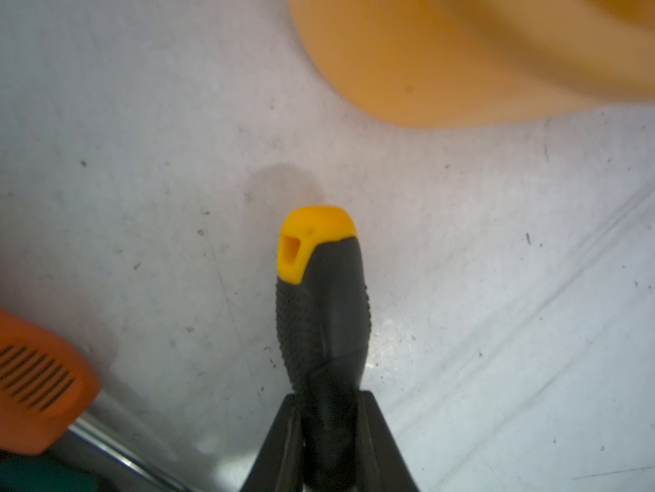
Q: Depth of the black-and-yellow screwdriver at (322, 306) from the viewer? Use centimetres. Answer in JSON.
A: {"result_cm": 6.9}
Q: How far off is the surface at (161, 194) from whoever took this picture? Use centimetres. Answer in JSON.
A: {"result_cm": 7.6}
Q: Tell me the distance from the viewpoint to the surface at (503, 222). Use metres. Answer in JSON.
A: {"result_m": 0.104}
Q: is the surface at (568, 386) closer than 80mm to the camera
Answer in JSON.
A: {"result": false}
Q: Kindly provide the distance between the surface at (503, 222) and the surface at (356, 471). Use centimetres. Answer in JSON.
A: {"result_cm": 9.1}
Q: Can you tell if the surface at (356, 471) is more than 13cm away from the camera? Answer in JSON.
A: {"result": false}
